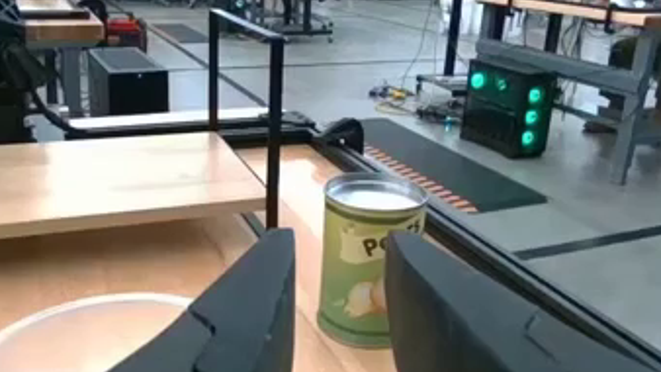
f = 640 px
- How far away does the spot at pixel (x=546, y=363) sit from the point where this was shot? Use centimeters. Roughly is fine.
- 6 centimeters
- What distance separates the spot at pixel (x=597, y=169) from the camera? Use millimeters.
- 3865 millimeters
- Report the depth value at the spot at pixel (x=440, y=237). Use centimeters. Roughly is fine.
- 58 centimeters
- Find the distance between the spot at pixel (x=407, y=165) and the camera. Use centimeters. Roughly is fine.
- 374 centimeters
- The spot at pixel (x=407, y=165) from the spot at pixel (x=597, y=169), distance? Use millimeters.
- 1138 millimeters
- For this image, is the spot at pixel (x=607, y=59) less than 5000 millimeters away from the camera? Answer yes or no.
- yes
